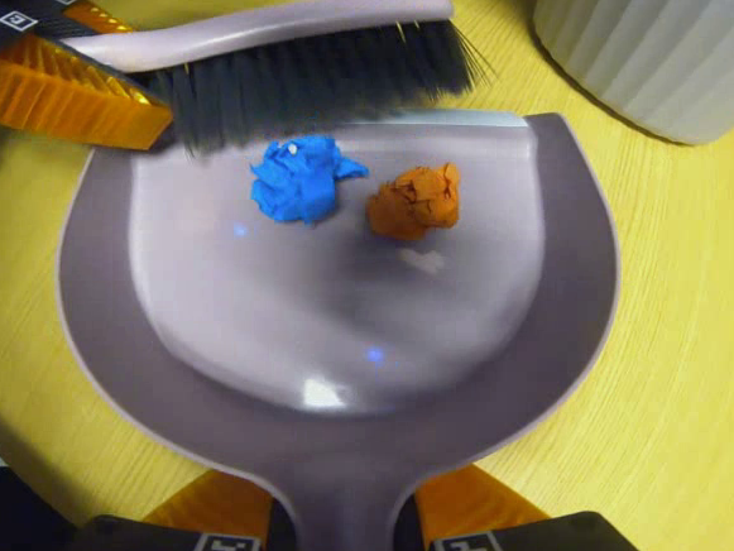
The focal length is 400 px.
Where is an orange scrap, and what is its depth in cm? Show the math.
Location: (411, 207)
Edges: (369, 220), (458, 187)
Size in the image = √((458 - 369)² + (220 - 187)²) = 95 px
Physical size ≈ 4.0 cm
Depth = focal length × physical size / size in the image = 400 × 4.0 / 95 = 16.8 cm
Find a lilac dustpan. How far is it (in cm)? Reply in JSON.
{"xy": [331, 355], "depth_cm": 15.3}
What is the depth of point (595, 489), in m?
0.13
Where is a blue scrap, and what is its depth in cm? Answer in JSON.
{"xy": [298, 172], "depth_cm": 16.4}
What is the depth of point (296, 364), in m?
0.15
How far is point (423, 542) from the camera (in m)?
0.07
